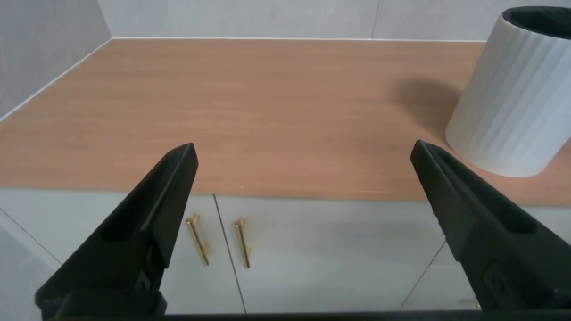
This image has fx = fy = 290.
Query: What distance is point (410, 201) from the camera at?
Result: 0.432 m
Query: Now find how far point (6, 42) is from point (13, 27).
Result: 0.039 m
Query: Distance, point (410, 201) to point (324, 301)?
Result: 0.481 m
Query: what depth is point (13, 27) at
Result: 0.588 m
